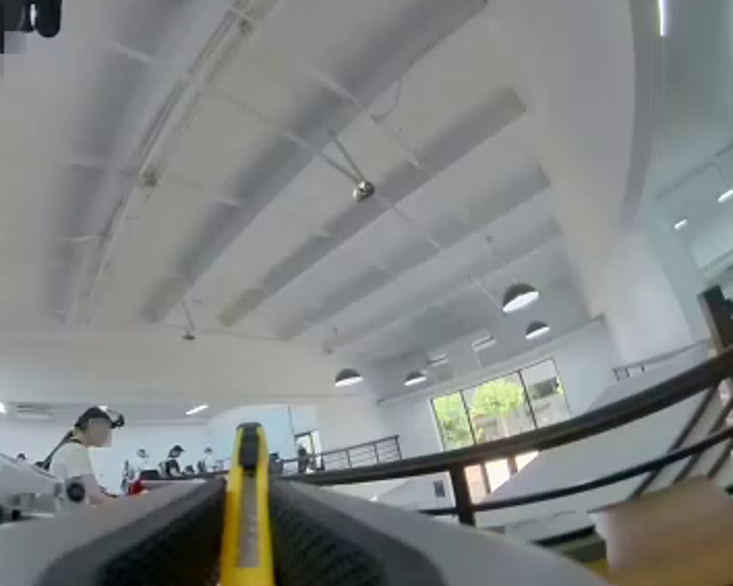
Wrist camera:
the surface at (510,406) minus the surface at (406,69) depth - 17.2ft
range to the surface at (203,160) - 8.4ft
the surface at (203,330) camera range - 16.8ft
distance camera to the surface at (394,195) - 13.4ft
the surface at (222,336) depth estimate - 17.7ft
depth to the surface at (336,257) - 16.2ft
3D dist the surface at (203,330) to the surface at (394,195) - 13.0ft
